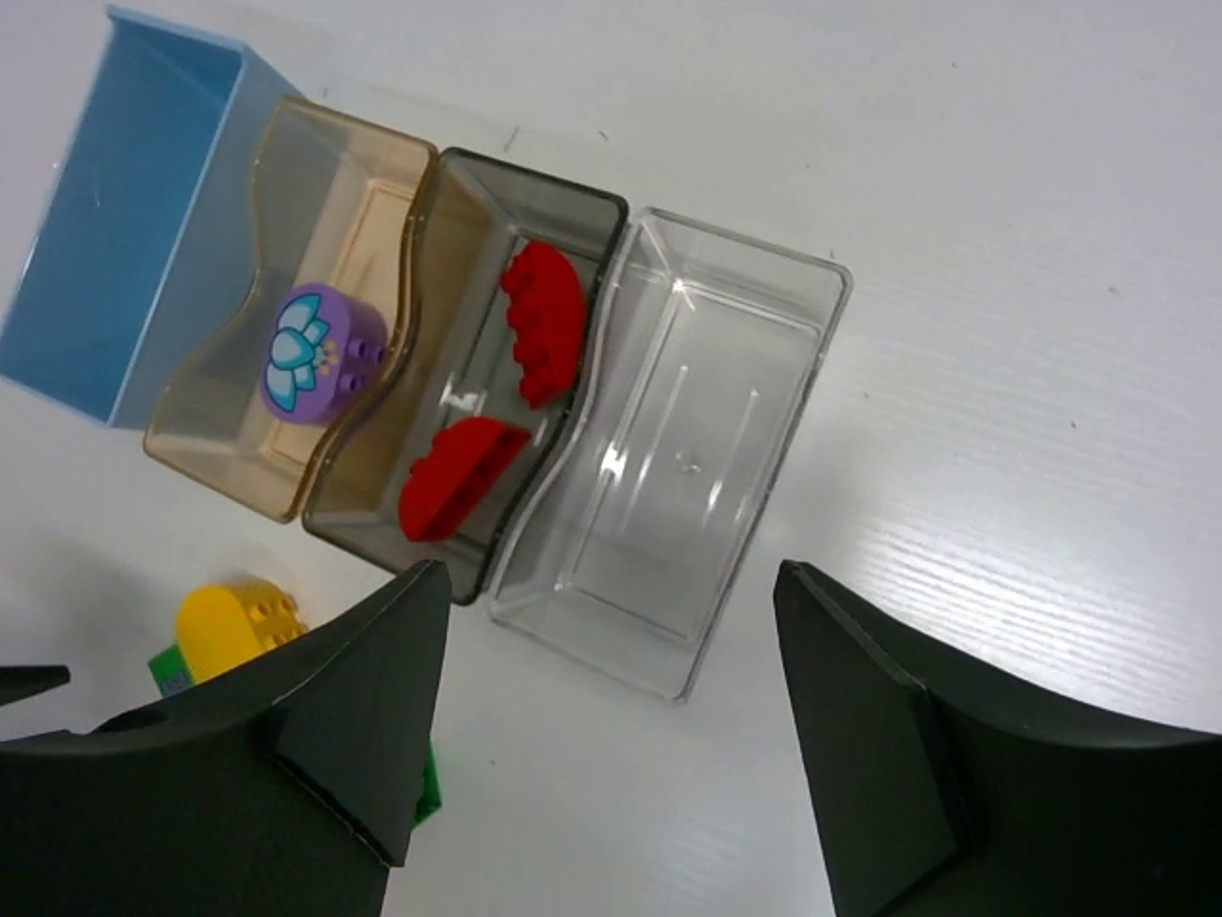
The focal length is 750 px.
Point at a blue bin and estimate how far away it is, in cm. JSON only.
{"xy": [142, 258], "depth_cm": 36.7}
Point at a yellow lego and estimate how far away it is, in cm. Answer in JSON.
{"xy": [231, 625], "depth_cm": 33.4}
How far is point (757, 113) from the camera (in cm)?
32.5
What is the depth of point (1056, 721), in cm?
6.9
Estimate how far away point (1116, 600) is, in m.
0.283
